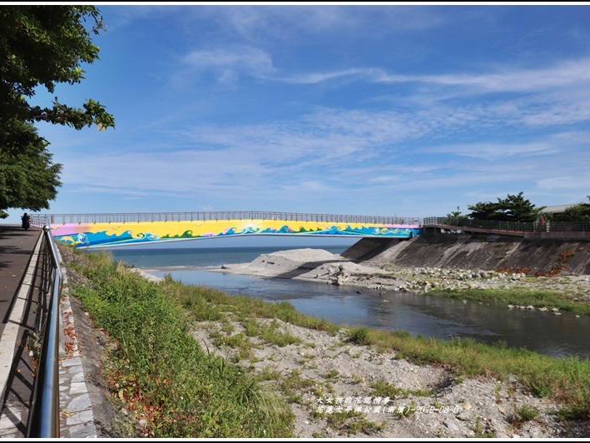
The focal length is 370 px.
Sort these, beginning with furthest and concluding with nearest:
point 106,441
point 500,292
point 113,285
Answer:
1. point 500,292
2. point 113,285
3. point 106,441

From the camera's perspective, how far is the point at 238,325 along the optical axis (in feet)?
55.2

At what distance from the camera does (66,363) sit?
21.7 feet

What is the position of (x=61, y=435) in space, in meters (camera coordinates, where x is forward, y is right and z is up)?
(4.84, -2.96, -2.71)

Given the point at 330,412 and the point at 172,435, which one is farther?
the point at 330,412

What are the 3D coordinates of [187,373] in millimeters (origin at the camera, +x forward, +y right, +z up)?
(7928, -2251, -3195)

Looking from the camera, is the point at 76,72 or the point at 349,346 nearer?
the point at 76,72

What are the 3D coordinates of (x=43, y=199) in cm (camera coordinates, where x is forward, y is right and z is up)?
(3644, -2398, 210)

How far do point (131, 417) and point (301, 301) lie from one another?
27.8m

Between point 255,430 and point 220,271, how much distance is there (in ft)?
208

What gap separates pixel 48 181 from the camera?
3908cm

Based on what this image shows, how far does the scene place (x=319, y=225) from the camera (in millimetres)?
55910

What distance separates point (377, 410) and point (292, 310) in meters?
11.7

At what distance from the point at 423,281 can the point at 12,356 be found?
38914 mm

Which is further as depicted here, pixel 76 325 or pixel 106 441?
pixel 76 325

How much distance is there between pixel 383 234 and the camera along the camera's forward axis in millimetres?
61111

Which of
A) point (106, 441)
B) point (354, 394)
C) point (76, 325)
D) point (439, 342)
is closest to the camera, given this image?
point (106, 441)

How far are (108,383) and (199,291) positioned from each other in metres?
15.1

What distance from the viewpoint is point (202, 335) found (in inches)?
592

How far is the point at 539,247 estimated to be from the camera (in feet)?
144

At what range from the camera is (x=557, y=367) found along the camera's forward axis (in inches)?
494

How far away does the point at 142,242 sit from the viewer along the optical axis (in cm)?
4128

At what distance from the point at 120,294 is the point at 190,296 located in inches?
274
